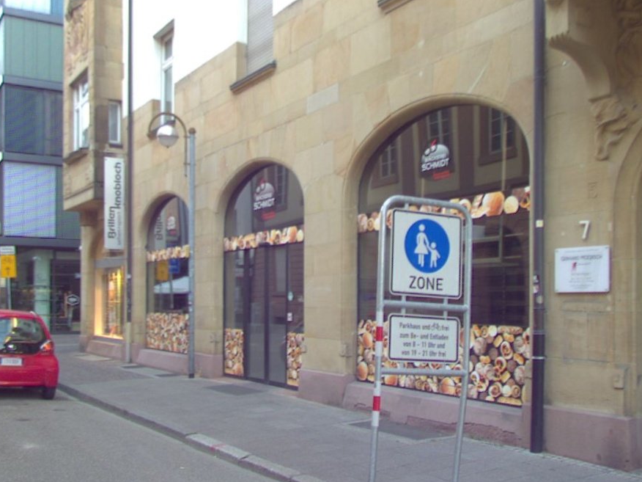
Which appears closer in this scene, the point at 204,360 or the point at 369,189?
the point at 369,189

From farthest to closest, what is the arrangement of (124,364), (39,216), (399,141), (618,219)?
(39,216) → (124,364) → (399,141) → (618,219)

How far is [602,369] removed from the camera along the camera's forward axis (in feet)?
21.9

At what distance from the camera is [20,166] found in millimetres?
30992

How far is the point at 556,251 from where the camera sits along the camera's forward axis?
7.17 metres

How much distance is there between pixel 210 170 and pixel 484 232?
897 cm

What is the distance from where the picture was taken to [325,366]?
1027cm

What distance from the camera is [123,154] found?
17.5 metres

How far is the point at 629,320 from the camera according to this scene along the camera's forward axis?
6.58 meters

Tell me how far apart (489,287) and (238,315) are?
29.1ft

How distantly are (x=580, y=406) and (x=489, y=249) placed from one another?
238 centimetres

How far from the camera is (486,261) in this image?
5.36 metres

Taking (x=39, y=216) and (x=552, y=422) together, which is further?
(x=39, y=216)

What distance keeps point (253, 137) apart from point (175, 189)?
11.0 ft

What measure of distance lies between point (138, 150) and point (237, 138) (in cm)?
498

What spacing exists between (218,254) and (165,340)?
11.2 feet

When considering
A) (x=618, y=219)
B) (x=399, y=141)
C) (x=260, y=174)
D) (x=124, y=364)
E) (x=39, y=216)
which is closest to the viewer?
(x=618, y=219)

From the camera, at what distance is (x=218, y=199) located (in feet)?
43.6

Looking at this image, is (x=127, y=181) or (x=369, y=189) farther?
(x=127, y=181)

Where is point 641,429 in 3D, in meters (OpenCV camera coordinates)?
(2.68, 1.55, 6.42)

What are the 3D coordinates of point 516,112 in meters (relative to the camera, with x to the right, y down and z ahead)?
(1.92, -1.23, 7.68)

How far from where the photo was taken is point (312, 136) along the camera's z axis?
35.3 feet

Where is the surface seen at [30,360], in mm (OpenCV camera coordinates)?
(-4783, 1900, 11493)
